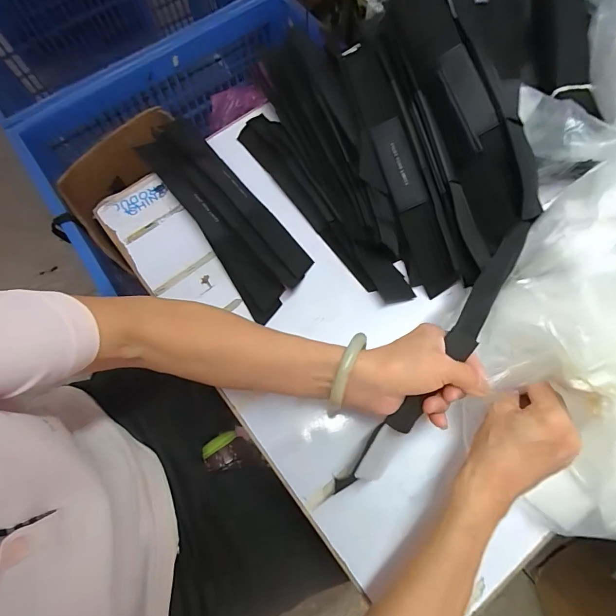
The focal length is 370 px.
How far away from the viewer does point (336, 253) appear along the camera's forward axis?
45.1 centimetres

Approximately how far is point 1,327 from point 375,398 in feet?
0.855

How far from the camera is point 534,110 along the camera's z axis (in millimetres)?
449

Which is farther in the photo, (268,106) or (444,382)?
(268,106)

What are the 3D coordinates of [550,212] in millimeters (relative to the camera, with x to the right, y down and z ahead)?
(231, -91, 352)

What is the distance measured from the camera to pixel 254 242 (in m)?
0.452

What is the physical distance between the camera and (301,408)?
1.330 ft

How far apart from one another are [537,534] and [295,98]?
560 mm

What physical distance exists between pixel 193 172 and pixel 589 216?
0.436 m

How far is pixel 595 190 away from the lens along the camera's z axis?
1.070ft

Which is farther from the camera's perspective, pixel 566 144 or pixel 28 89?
pixel 28 89

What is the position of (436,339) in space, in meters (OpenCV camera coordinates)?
(0.110, 0.027, 0.316)

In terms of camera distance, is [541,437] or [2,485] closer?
[2,485]

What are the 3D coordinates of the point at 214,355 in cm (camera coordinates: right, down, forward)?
(-7.9, 4.1, 31.3)

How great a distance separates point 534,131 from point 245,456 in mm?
576

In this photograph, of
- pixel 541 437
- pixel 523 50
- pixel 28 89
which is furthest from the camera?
pixel 28 89

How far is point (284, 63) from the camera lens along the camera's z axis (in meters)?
0.509

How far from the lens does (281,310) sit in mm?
434

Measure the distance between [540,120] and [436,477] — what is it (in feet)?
1.366

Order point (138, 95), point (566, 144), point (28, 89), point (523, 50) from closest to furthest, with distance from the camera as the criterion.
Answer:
point (566, 144) → point (523, 50) → point (138, 95) → point (28, 89)

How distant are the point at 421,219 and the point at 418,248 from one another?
0.033 m

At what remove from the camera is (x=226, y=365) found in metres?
0.315

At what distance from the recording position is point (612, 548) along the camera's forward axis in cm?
81.1
